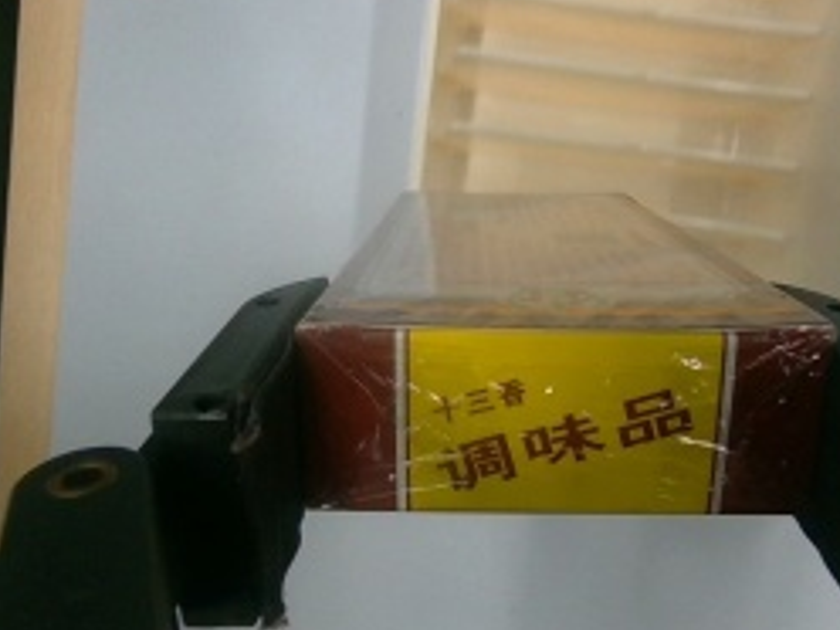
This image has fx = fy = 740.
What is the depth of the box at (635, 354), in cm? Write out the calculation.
Real span ≈ 5.8 cm
Endpoints: (299, 350), (827, 357)
Span in the image = √((827 − 299)² + (357 − 350)²) = 528 px
Depth = focal length × real span / span in the image = 740 × 5.8 / 528 = 8.1 cm
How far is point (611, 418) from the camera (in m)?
0.08
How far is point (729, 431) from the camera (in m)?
0.08
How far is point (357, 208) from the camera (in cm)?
31.1
